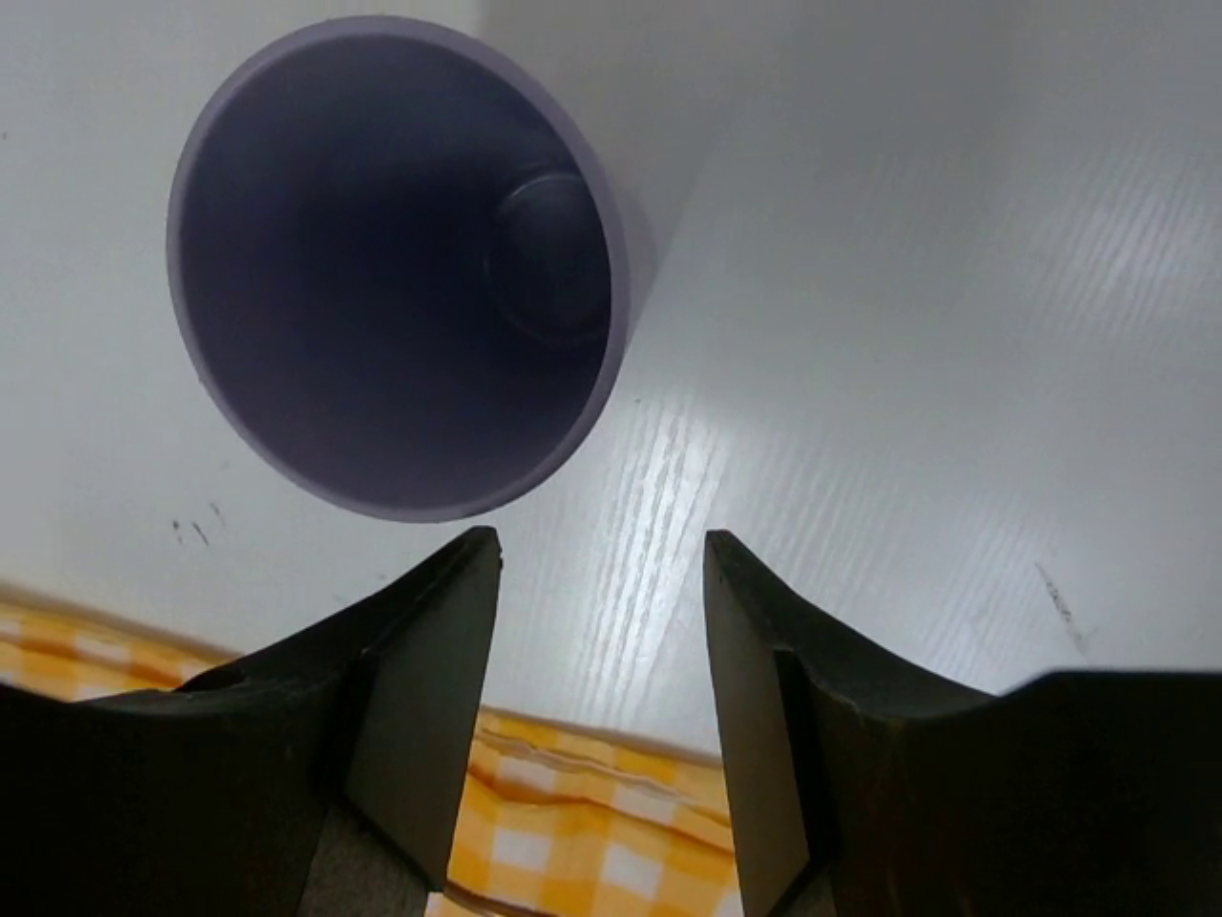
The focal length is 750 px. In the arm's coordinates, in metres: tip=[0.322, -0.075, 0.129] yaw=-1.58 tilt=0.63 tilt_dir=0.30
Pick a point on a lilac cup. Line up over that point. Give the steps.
Lilac cup: at (392, 268)
Where the gripper would land: (688, 416)
Offset right in the picture ≈ -0.073 m
Offset up in the picture ≈ 0.051 m
Picture right, in the arm's axes = (cos(yaw), sin(yaw)) = (cos(-1.58), sin(-1.58)) = (-0.009, -1.000)
Picture up, in the arm's axes = (-sin(yaw), cos(yaw)) = (1.000, -0.009)
Move = offset right × picture right + offset up × picture up = -0.073 × (-0.009, -1.000) + 0.051 × (1.000, -0.009) = (0.052, 0.073) m
New position = tip + move = (0.322, -0.075) + (0.052, 0.073) = (0.374, -0.002) m
Distance to move = √(0.052² + 0.073²) = 0.090 m
Lined up already (within 0.02 m)? 0.090 ≥ 0.02, so no
